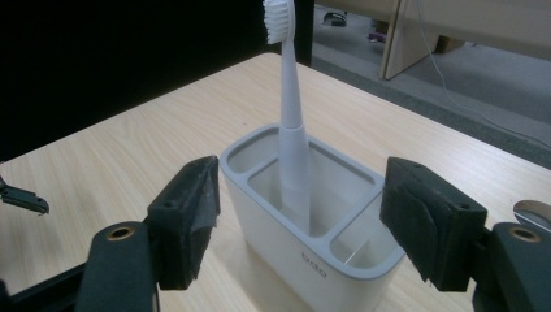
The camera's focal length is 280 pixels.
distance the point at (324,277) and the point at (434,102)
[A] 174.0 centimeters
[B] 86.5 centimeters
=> [A]
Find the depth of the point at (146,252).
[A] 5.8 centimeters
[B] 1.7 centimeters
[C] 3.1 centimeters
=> [A]
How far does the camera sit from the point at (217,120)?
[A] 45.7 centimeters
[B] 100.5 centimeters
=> [A]
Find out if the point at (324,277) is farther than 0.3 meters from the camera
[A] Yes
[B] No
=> [B]
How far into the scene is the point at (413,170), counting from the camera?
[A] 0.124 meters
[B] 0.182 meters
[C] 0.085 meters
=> [C]
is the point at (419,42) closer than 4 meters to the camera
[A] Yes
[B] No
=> [A]
